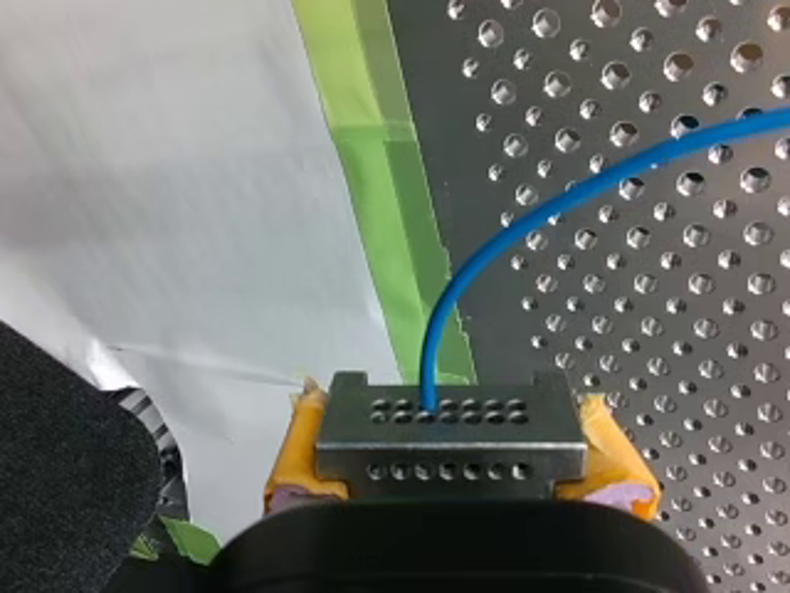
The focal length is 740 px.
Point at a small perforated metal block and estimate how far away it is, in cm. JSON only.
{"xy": [499, 445], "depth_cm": 11.0}
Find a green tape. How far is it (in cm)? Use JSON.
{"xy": [361, 38], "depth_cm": 27.5}
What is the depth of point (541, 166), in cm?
27.6
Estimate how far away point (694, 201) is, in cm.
25.6
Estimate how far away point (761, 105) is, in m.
0.229
